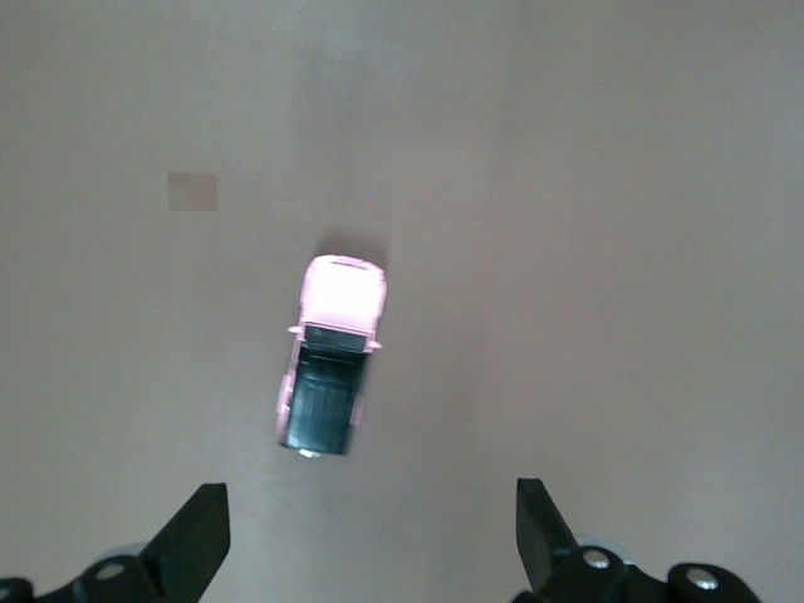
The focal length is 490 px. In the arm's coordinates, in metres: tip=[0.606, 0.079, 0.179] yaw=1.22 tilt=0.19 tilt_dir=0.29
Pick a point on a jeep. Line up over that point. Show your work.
Jeep: at (329, 359)
Spot straight below the gripper: (362, 352)
Offset right in the picture ~ -0.020 m
Offset up in the picture ~ -0.003 m
Picture right, in the arm's axes = (cos(yaw), sin(yaw)) = (cos(1.22), sin(1.22)) = (0.344, 0.939)
Picture up, in the arm's axes = (-sin(yaw), cos(yaw)) = (-0.939, 0.344)
Move = offset right * picture right + offset up * picture up = -0.020 * (0.344, 0.939) + (-0.003) * (-0.939, 0.344) = (-0.004, -0.020) m
Goal = tip + move = (0.606, 0.079) + (-0.004, -0.020) = (0.602, 0.059) m
Length of the move = sqrt((-0.004)**2 + (-0.020)**2) = 0.02040 m
Lined up already (within 0.02 m)? 0.02040 >= 0.02, so no
